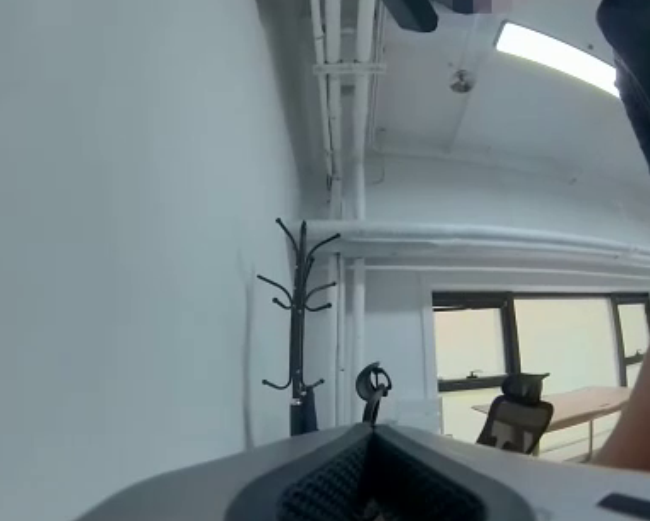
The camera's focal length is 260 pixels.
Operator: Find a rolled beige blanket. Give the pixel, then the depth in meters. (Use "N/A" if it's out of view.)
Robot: N/A
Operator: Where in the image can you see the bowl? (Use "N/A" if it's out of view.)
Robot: N/A
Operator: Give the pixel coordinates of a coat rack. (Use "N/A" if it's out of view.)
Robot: column 300, row 324
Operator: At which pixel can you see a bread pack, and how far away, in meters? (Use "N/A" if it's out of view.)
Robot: N/A
